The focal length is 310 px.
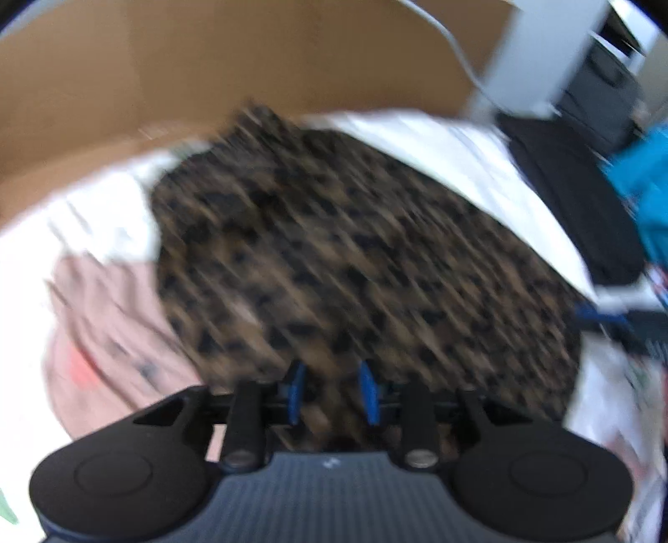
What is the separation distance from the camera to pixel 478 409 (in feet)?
0.242

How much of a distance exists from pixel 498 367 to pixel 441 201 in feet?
0.494

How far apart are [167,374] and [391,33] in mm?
405

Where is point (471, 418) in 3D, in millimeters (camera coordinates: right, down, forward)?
(38, 36, 70)

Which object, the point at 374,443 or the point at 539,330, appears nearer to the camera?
the point at 374,443

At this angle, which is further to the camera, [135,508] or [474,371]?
[474,371]

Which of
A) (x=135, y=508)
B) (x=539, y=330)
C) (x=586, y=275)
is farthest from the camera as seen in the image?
(x=586, y=275)

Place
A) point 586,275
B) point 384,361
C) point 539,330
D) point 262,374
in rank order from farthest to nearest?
point 586,275 → point 539,330 → point 384,361 → point 262,374

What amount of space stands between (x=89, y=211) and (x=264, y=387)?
25.5 cm

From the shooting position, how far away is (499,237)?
246mm

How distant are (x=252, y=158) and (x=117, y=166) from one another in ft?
0.673

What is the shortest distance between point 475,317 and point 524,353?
0.184 ft

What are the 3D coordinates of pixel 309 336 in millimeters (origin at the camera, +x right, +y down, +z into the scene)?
(-13, 28, 174)

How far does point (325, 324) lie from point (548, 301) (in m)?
0.217

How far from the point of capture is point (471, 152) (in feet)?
1.065

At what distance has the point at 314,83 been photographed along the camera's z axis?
0.310 meters

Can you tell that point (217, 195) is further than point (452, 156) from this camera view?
No

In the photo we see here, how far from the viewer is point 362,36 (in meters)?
0.255

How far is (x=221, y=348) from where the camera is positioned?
164 millimetres

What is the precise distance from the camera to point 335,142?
235 millimetres

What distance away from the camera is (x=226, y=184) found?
7.36 inches

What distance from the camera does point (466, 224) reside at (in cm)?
25.1

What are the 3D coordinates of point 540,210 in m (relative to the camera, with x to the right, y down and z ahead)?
(0.257, -0.095, 0.296)
